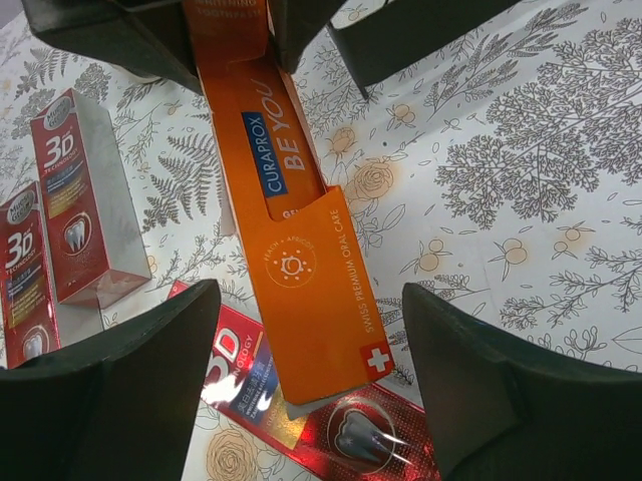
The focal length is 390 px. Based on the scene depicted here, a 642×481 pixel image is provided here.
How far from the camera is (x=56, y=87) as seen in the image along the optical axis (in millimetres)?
438

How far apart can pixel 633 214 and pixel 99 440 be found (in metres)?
0.25

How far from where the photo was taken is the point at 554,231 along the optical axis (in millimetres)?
215

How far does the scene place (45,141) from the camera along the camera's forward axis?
1.156 ft

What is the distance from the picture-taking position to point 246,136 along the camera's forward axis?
13.2cm

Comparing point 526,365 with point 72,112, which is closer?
point 526,365

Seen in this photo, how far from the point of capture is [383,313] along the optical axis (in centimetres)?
24.0

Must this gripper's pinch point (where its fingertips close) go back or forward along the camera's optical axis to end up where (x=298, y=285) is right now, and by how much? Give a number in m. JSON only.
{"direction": "back", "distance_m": 0.027}

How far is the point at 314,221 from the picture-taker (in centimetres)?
12.6

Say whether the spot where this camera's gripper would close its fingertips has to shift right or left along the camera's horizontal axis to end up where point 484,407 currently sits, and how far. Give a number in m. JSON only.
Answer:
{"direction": "right", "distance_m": 0.036}

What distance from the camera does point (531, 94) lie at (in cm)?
23.8

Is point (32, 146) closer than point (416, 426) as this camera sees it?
No

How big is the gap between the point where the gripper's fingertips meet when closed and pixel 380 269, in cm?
10.7

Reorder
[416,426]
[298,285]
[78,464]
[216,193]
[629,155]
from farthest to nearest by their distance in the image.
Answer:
[216,193], [629,155], [416,426], [298,285], [78,464]

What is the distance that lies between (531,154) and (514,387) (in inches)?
7.95

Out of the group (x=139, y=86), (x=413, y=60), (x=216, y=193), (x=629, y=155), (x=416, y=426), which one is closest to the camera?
(x=416, y=426)

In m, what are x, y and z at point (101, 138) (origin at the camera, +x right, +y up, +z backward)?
(-0.193, 0.096, -0.356)

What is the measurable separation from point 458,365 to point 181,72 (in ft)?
0.40

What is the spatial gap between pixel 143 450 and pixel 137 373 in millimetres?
19

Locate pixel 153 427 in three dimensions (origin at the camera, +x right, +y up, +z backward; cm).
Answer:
(-3.8, -4.4, -9.3)

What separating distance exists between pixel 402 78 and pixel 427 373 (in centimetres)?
22.0

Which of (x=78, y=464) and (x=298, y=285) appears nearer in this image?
(x=78, y=464)

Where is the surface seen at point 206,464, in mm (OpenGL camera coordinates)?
(-71, -147, -260)

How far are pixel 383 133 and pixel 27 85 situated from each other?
0.45 meters

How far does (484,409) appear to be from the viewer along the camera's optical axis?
0.08 m

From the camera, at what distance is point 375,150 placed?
10.56 inches

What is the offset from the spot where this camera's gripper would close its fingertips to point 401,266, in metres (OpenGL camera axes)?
(0.056, 0.004, -0.093)
